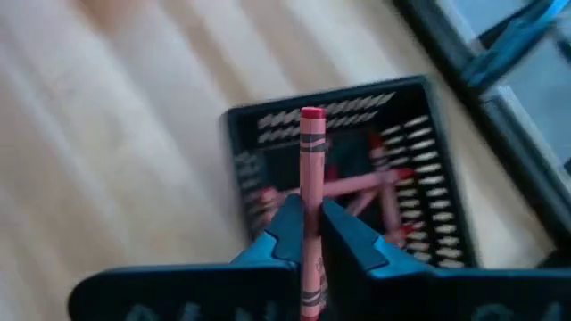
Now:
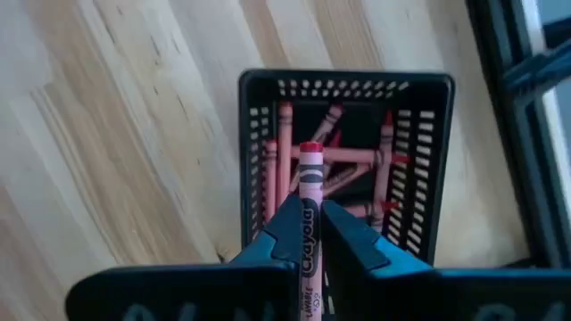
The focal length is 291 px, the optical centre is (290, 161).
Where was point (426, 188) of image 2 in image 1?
[444, 193]
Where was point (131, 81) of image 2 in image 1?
[89, 167]
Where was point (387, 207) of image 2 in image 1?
[405, 233]
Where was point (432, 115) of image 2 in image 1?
[420, 120]
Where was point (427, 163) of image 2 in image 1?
[434, 167]
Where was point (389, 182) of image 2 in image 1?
[398, 205]
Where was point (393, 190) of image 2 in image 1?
[404, 212]
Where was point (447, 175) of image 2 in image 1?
hidden
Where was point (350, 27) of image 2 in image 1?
[311, 67]
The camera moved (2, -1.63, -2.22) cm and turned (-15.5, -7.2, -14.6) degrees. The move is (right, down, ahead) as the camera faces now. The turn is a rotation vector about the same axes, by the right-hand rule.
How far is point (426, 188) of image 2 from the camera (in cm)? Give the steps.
Same point in image 1: (444, 193)
Lens distortion: small
Without the rotation = (444, 193) rotated by (15.5, 7.2, 14.6) degrees = (488, 159)
Disparity in x = 488 - 426 = 62 px
Pixels from centre = 488 - 290 = 198 px
Depth = (focal length * move right - pixels from centre * move ahead) / disparity = (291 * 2 - 198 * (-2.22)) / 62 = (582 - (-439.56)) / 62 = 1021.56 / 62 = 16.5 cm
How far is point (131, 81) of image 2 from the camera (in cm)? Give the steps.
Same point in image 1: (89, 167)
Lens distortion: small
Without the rotation = (89, 167) rotated by (15.5, 7.2, 14.6) degrees = (144, 44)
Disparity in y = 44 - 81 = -37 px
Pixels from centre = 44 - 161 = -117 px
Depth = (focal length * move down - pixels from centre * move ahead) / disparity = (291 * (-1.63) - (-117) * (-2.22)) / (-37) = (-474.33 - 259.74) / (-37) = -734.07 / (-37) = 19.8 cm
